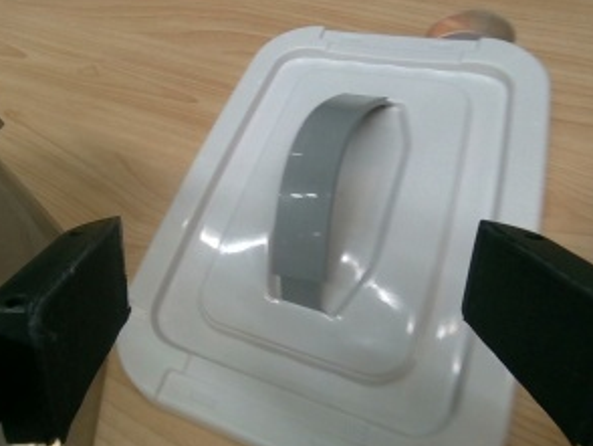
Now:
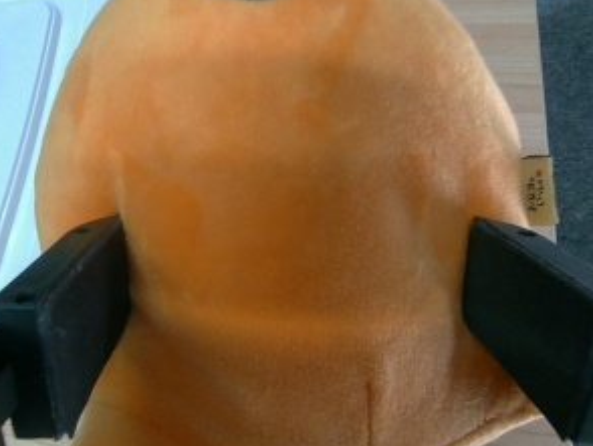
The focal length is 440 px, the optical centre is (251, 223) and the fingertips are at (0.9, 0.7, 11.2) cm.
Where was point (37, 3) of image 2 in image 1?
[444, 85]
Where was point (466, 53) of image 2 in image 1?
out of view
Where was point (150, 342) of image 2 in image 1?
out of view
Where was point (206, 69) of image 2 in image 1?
out of view
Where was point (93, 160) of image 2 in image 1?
out of view
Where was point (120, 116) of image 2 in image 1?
out of view
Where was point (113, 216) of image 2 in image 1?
out of view
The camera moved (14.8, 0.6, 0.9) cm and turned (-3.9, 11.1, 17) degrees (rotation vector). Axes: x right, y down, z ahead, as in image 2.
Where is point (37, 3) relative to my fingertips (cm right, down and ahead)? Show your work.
In image 1: (444, 85)
Lens distortion: small
With the camera's turn undone = (444, 85) rotated by (3.9, -11.1, -17) degrees = (304, 23)
Shift in x = 304 - 37 = 267 px
Pixels from centre = 304 - 251 = 53 px
Depth = (focal length · move right - pixels from centre · move ahead) / shift = (440 · 14.8 - 53 · 0.9) / 267 = (6512 - 47.7) / 267 = 6464.3 / 267 = 24.2 cm
Right of the camera ≈ -11.9 cm
Down from the camera ≈ -12.3 cm
Offset = (right, down, depth) - fingertips = (-11.9, -12.3, 24.2) - (0.9, 0.7, 11.2) = (-12.8, -13.0, 13.0) cm
Between the fingers? no
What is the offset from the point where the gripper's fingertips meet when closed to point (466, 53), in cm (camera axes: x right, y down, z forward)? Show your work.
In image 1: out of view, so can't triangulate
Depth ≈ 10.0 cm
Right of the camera = (x - centre x) · depth / focal length = (466 - 251) · 10.0 / 440 = 4.9 cm
Down from the camera = (y - centre y) · depth / focal length = (53 - 223) · 10.0 / 440 = -3.9 cm
Offset = (right, down, depth) - fingertips = (4.9, -3.9, 10.0) - (0.9, 0.7, 11.2) = (4.0, -4.6, -1.2) cm
Between the fingers? no
